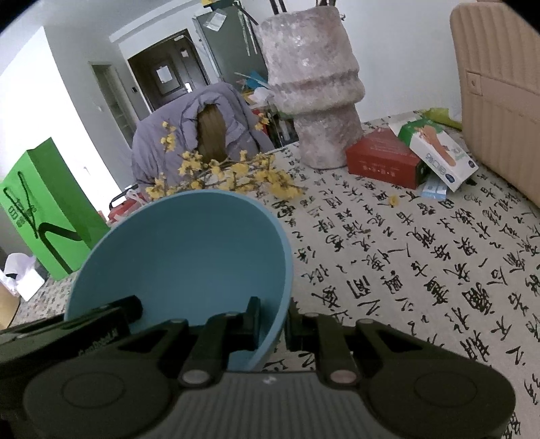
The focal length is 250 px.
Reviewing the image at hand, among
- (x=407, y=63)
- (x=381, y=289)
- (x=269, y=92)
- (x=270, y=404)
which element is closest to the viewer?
(x=270, y=404)

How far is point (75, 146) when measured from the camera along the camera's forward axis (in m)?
2.056

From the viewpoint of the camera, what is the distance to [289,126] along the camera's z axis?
1856mm

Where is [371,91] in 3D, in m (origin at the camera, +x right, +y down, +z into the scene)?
(0.390, -0.590, 0.784)

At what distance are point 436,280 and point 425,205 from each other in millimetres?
107

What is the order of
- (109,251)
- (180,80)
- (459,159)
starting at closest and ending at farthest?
(109,251), (459,159), (180,80)

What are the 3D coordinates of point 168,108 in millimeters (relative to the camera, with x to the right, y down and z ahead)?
(-451, -598, 926)

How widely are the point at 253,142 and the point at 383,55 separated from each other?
0.635 meters

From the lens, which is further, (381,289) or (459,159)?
(459,159)

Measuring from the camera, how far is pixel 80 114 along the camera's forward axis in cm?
192.1

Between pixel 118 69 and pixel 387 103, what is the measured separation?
4510 mm

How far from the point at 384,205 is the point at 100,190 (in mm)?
3158

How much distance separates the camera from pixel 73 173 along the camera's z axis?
7.319ft

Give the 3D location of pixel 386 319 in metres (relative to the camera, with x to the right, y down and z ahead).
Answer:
(0.091, 0.059, 0.175)

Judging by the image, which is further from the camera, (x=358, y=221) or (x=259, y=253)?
(x=358, y=221)

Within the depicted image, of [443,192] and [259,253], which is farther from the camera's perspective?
[443,192]

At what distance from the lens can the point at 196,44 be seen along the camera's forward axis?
131.48 inches

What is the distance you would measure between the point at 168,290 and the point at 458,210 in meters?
0.303

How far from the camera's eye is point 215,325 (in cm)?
8.6

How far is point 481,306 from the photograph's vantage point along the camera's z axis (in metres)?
0.145

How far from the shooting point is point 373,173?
31.0 cm

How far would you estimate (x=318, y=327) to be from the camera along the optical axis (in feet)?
0.286

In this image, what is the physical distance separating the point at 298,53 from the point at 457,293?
32.2 centimetres
